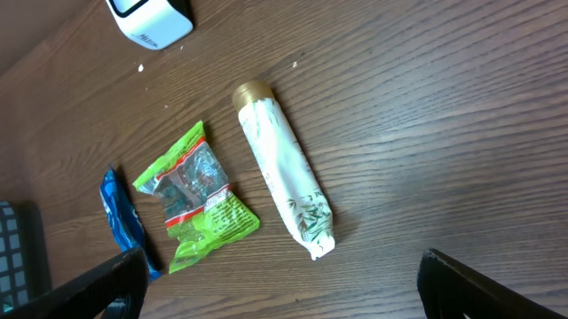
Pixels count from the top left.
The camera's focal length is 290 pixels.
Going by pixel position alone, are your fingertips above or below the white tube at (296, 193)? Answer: Below.
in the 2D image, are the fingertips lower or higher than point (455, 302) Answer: Higher.
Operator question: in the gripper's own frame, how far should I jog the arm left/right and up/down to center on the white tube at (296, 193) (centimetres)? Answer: 1.5 cm right and 8.7 cm down.
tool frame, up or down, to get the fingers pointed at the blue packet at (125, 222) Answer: Down.
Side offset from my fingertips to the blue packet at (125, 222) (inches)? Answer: 9.7 in left.
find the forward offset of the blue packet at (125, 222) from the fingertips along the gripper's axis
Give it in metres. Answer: 0.291 m.
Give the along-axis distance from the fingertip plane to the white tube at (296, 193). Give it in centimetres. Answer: 18.6 cm.
